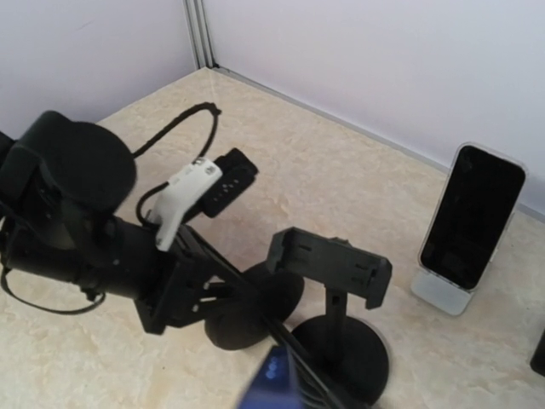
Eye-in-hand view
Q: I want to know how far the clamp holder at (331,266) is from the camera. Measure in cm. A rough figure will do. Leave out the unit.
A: 26
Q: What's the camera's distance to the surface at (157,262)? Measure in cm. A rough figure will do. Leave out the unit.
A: 31
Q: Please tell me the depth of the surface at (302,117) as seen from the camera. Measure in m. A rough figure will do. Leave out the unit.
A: 0.76
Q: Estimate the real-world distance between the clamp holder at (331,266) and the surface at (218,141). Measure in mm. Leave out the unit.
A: 507
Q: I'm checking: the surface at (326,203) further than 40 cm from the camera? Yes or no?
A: Yes.
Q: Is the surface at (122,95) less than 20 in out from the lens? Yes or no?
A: No.
